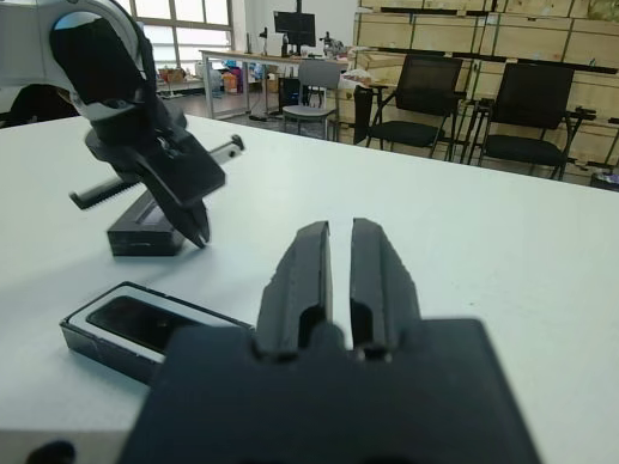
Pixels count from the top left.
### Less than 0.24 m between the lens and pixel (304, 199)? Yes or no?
No.

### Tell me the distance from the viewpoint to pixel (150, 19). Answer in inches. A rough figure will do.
Roughly 166 in.

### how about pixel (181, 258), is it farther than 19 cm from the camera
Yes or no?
Yes.

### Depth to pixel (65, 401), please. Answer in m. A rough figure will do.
Roughly 0.20 m.

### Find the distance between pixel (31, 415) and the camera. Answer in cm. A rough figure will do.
Roughly 19 cm.

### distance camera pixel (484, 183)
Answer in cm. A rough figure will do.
Roughly 57 cm.

